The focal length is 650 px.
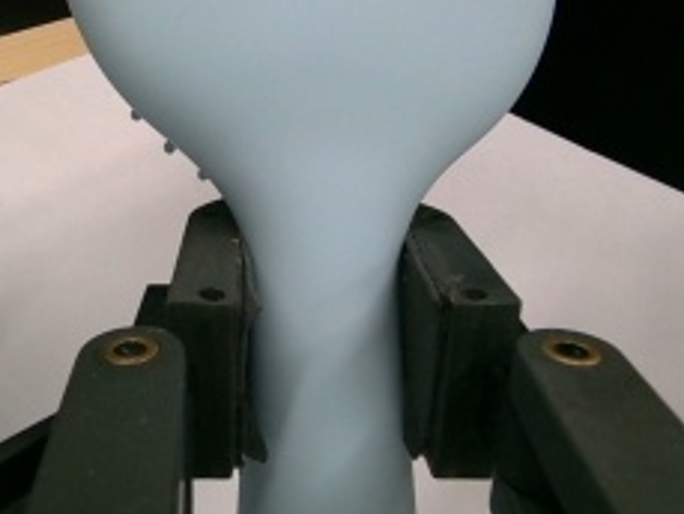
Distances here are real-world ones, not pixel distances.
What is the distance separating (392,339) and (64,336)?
21.5cm

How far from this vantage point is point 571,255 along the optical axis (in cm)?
39.0

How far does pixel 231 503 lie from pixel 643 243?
0.301m

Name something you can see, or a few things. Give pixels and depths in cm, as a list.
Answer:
- hairbrush [315,121]: 8.2 cm

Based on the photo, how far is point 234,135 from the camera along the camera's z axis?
0.276 ft

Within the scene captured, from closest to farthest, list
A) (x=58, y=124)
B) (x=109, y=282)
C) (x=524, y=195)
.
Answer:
(x=109, y=282) < (x=58, y=124) < (x=524, y=195)

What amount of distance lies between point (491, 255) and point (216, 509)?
213mm

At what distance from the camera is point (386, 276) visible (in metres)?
0.095

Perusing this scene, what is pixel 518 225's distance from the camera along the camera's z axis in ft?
1.313

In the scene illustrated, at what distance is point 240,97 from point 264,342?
0.114ft

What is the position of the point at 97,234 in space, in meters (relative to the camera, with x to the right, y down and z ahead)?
(-0.123, -0.011, 0.316)

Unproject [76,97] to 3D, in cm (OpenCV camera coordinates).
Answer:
(-17.0, -10.2, 39.9)

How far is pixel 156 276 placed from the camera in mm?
305

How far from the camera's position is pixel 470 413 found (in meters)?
0.085

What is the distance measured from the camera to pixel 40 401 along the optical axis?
243 mm

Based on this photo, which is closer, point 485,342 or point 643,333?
point 485,342

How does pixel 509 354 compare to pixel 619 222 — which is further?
pixel 619 222

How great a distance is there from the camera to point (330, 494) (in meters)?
0.092
